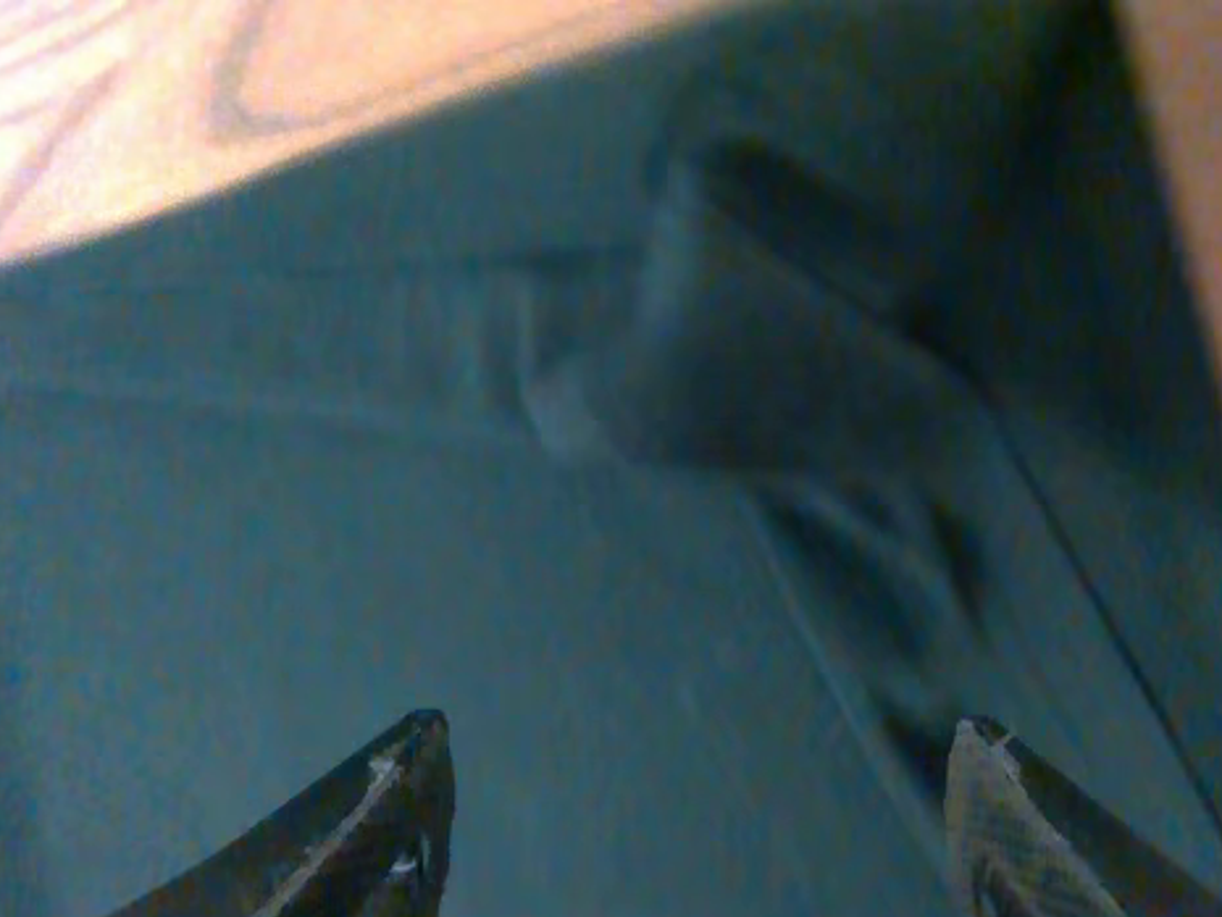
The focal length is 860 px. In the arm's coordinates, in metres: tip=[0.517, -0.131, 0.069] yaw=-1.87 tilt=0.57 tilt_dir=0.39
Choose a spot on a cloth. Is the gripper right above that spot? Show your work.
Cloth: pixel (519, 437)
Where the gripper would land: (850, 650)
Gap right in the image ≈ -0.076 m
Gap up in the image ≈ 0.042 m
Image right, in the arm's axes = (cos(yaw), sin(yaw)) = (cos(-1.87), sin(-1.87)) = (-0.295, -0.956)
Image up, in the arm's axes = (-sin(yaw), cos(yaw)) = (0.956, -0.295)
Move = gap right × image right + gap up × image up = -0.076 × (-0.295, -0.956) + 0.042 × (0.956, -0.295) = (0.063, 0.060) m
Goal = tip + move = (0.517, -0.131) + (0.063, 0.060) = (0.580, -0.071) m
Distance to move = √(0.063² + 0.060²) = 0.087 m
Lined up (within 0.02 m)? 0.087 ≥ 0.02, so no
